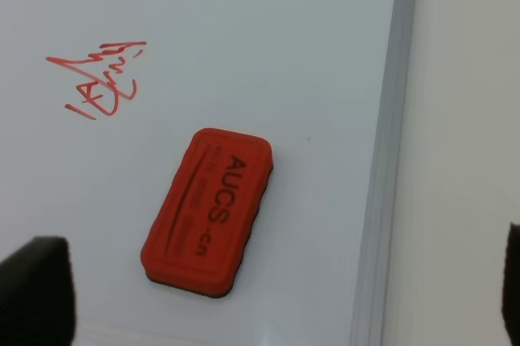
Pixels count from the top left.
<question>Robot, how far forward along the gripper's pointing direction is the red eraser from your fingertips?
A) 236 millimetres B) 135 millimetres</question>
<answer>A</answer>
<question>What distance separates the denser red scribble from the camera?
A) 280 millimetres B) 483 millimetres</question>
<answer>B</answer>
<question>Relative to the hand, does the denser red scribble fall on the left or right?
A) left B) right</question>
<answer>A</answer>
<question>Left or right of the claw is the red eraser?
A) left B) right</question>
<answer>A</answer>
